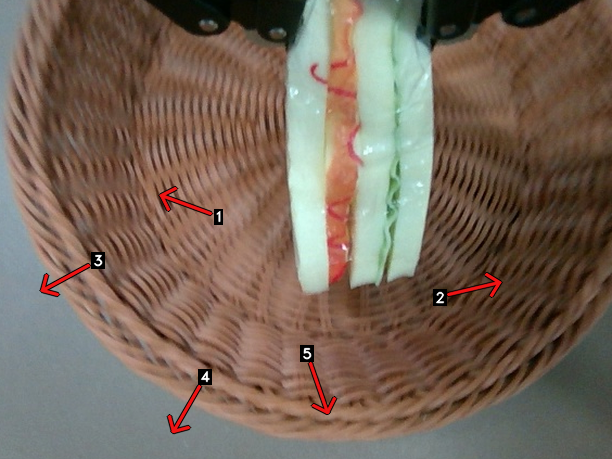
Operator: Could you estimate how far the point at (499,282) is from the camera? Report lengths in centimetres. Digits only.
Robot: 21.1
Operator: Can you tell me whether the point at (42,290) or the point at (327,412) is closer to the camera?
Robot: point at (327,412)
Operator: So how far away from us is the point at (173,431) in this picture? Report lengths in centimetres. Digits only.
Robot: 21.3
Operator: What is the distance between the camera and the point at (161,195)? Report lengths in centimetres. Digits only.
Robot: 21.3
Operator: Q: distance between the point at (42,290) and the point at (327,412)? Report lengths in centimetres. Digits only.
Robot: 16.1
